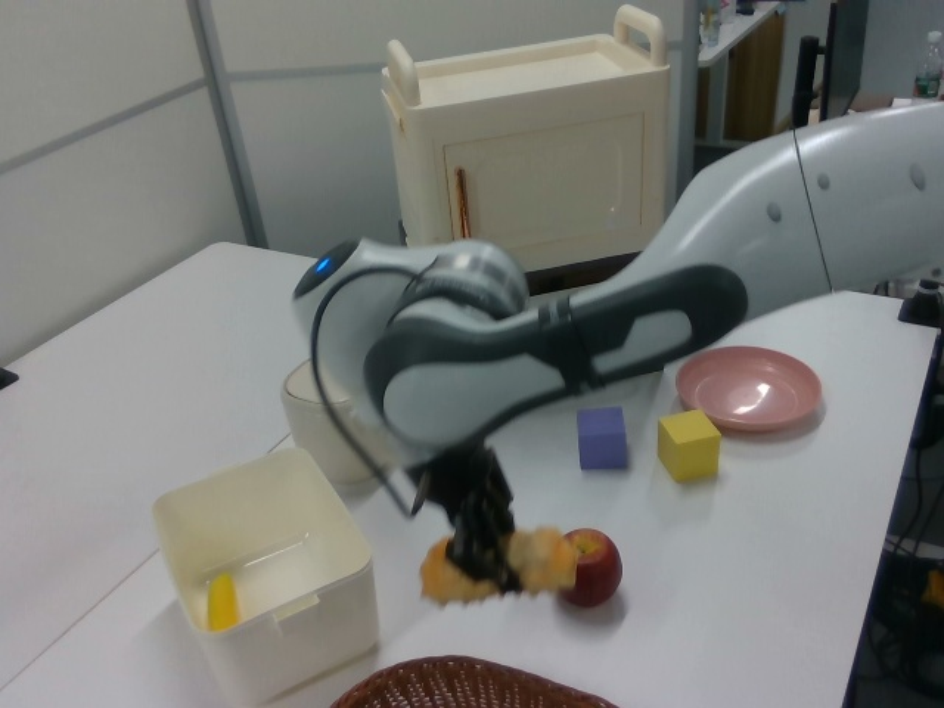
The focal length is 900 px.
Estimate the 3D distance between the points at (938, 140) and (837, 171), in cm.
5.8
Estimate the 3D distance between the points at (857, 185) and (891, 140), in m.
0.033
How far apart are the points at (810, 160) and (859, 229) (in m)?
0.052
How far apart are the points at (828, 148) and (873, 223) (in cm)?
5.4
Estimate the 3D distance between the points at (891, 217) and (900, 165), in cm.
3.0
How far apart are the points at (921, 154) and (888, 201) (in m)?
0.032
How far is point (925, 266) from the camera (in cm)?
58.1
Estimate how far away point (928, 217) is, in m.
0.534
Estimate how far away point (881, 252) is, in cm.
55.1
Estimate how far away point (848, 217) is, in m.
0.542
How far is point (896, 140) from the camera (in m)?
0.537
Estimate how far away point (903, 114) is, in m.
0.550
